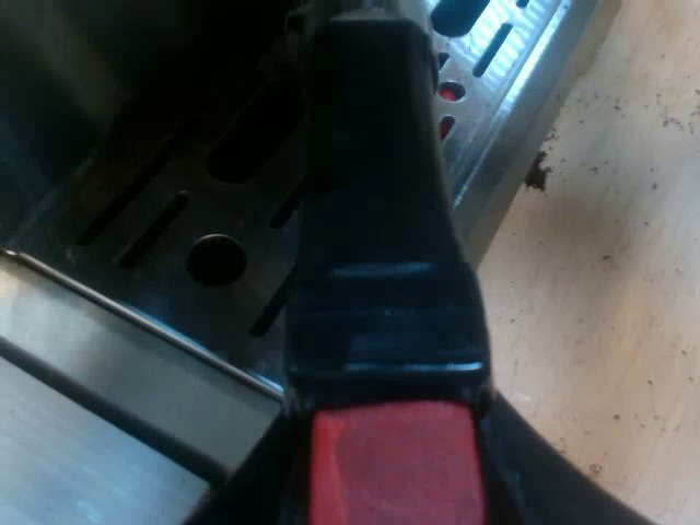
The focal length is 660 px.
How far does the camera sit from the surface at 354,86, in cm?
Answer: The depth is 11.2 centimetres.
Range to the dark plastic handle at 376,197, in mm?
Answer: 97 millimetres or so.
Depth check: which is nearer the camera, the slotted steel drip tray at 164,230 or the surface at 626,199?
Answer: The slotted steel drip tray at 164,230 is the nearer one.
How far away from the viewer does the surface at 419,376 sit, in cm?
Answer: Roughly 8.1 centimetres.
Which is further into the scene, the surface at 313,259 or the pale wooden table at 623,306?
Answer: That's the pale wooden table at 623,306.
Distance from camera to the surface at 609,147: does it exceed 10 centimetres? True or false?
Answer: true
